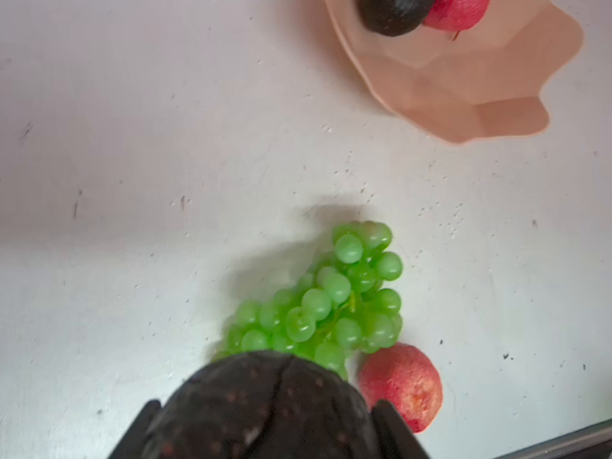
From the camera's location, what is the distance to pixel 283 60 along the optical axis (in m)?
0.31

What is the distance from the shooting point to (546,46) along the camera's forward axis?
36.3 cm

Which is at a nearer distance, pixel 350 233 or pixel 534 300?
pixel 350 233

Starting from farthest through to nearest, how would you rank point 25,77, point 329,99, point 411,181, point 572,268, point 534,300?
point 572,268
point 534,300
point 411,181
point 329,99
point 25,77

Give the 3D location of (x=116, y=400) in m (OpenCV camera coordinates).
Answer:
(-0.121, 0.100, 0.246)

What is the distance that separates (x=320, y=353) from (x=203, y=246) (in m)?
0.10

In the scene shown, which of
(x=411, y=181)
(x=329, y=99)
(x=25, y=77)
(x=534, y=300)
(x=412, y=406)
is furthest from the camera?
(x=534, y=300)

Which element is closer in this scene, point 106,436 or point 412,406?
point 106,436

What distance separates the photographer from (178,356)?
0.26 m

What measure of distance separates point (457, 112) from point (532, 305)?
192 millimetres

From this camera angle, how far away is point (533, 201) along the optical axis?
420 mm

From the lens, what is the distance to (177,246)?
26.6cm

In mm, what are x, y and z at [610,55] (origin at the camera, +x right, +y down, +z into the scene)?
(349, -191, 494)

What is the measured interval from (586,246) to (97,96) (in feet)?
1.58

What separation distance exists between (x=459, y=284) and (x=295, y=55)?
0.765 ft

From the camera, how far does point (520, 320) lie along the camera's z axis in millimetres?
402

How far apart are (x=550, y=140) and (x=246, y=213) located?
33.7 cm

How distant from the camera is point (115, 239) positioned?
0.25 metres

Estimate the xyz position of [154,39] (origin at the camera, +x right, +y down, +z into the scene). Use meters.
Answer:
(-0.109, -0.127, 0.266)

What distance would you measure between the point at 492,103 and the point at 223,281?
26.7 centimetres

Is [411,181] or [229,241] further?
[411,181]

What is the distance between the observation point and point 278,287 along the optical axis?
0.976 feet

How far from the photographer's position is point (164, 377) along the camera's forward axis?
10.19 inches
